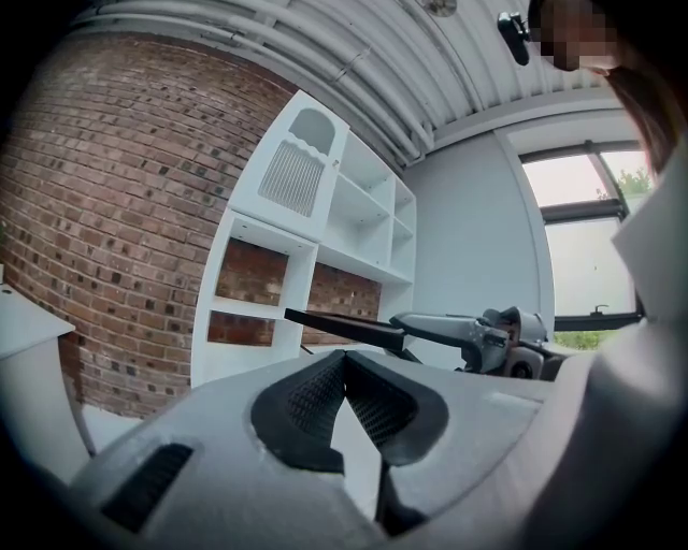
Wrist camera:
200 mm: is the surface at 364,364 farther than that from the camera? Return JSON. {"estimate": false}
Find the distance between the surface at 298,140 and the camera. Use millimetres. Return JSON. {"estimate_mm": 468}
Of the surface at 420,270 and the surface at 453,305, is the latter farther from the camera? Return JSON. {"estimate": false}
Tell me the distance between the surface at 420,270 and the surface at 298,140. Use millimetres. Return JSON. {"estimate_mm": 1185}
Taking depth into account, what's the distance between the surface at 364,364 and the surface at 427,176? Use millimetres. Return JSON. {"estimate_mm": 1798}
From where this photo was taken, how far away is the surface at 395,139? Use millimetres. Return JSON. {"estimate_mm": 1234}
Estimate the camera's range to the surface at 427,176. Use millimetres. Return JSON. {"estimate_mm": 1352}
what is distance between the surface at 453,305 and the surface at 395,139
Use millimetres. Return JSON. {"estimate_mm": 1539}
